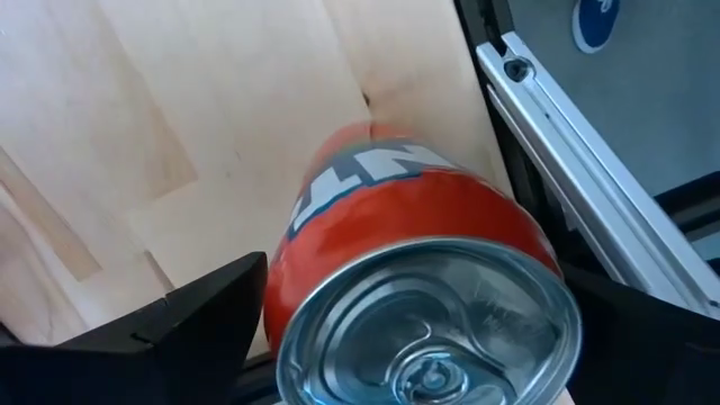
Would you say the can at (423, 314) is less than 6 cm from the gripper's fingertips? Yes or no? yes
